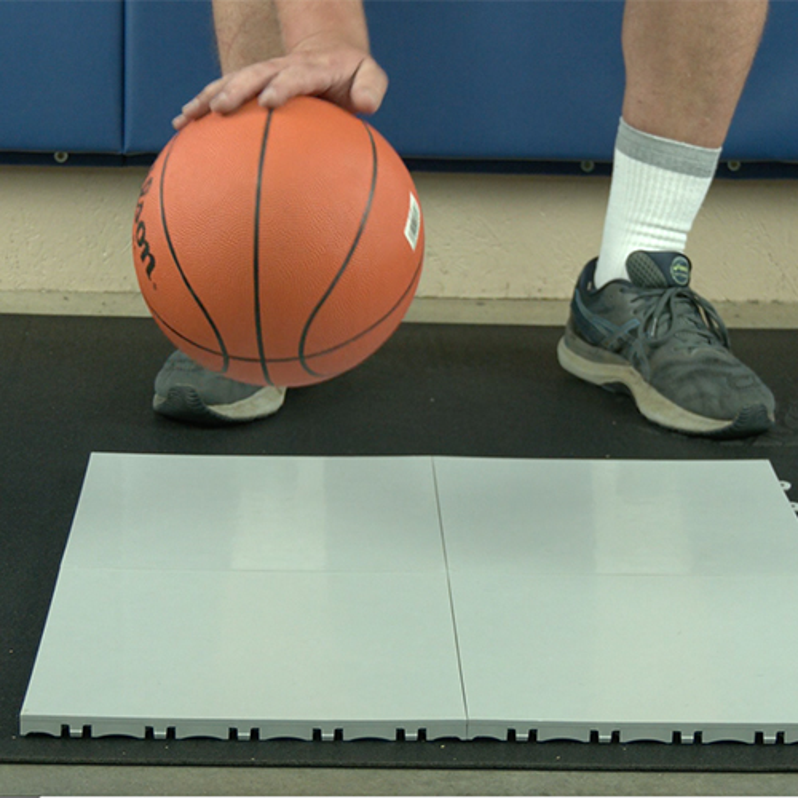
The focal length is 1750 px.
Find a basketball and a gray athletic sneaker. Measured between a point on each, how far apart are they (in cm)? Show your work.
Basketball: at (280, 241), depth ≈ 132.0 cm
Gray athletic sneaker: at (663, 350), depth ≈ 174.8 cm
Gap in the image plane ≈ 36.1 cm
Depth gap = 174.8 − 132.0 = 42.8 cm
Distance = √(gap in the image plane² + depth gap²) = √(36.1² + 42.8²) = 56.0 cm
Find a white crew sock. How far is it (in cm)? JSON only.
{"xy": [651, 197], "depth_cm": 176.4}
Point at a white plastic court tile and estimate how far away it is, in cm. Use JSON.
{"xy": [248, 655], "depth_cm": 132.7}
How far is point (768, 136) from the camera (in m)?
1.912
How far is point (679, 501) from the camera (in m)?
1.554
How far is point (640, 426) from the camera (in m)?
1.730
